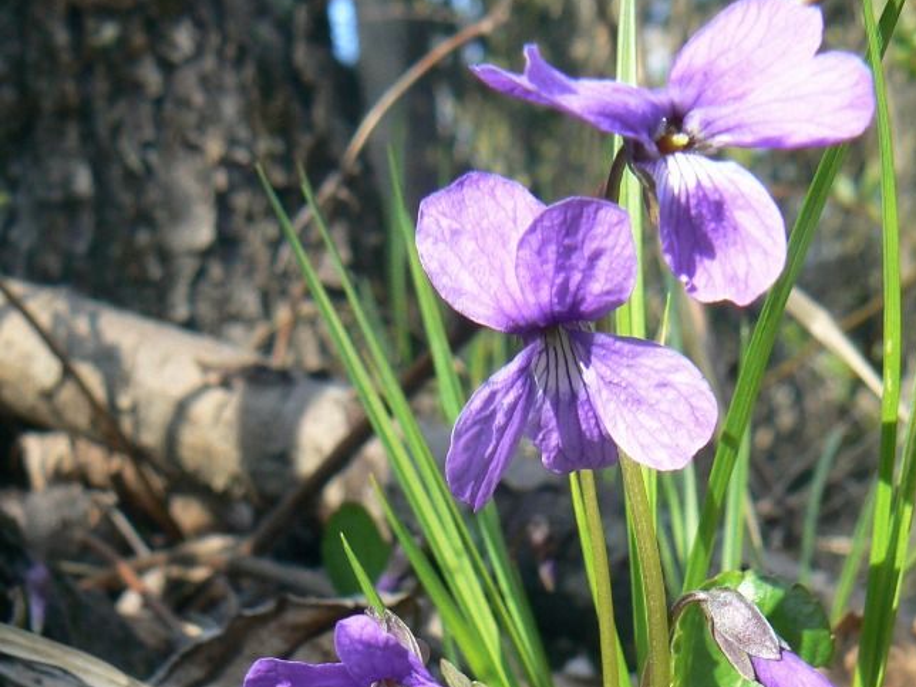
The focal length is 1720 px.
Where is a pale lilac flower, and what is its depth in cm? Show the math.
Location: (713, 115)
Edges: (635, 167), (868, 73)
Span in pixels = sqrt((868 - 635)**2 + (167 - 73)**2) = 251 px
True span ~ 1.6 cm
Distance from the camera = focal length * true span / span in pixels = 1720 * 1.6 / 251 = 11.0 cm
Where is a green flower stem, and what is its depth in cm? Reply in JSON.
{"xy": [652, 673], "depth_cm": 12.1}
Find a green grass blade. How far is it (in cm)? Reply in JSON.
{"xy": [788, 279], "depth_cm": 13.7}
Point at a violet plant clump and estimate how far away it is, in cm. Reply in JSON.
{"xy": [582, 440], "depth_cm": 12.0}
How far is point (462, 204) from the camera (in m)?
0.114
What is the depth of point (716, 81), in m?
0.113
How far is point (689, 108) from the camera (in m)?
0.115
